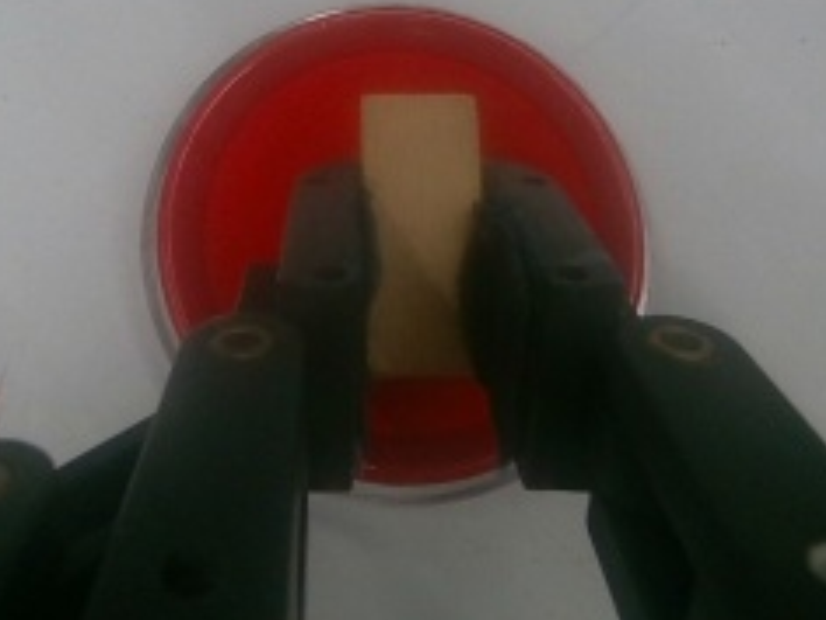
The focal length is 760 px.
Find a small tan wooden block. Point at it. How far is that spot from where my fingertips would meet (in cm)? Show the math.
Where the fingertips would meet: pixel (415, 261), depth ≈ 11.2 cm
Small tan wooden block: pixel (421, 127), depth ≈ 9.9 cm
Forward = object depth − fingertip depth = 9.9 − 11.2 = -1.3 cm
Right of the fingertips ≈ 0.0 cm
Down from the fingertips ≈ -1.8 cm
Total distance = √(forward² + right² + down²) = √((-1.3)² + 0.0² + (-1.8)²) = 2.2 cm
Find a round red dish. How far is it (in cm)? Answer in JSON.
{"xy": [267, 124], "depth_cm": 12.2}
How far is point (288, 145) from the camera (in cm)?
12.2
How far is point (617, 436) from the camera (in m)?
0.071
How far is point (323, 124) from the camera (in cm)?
12.4
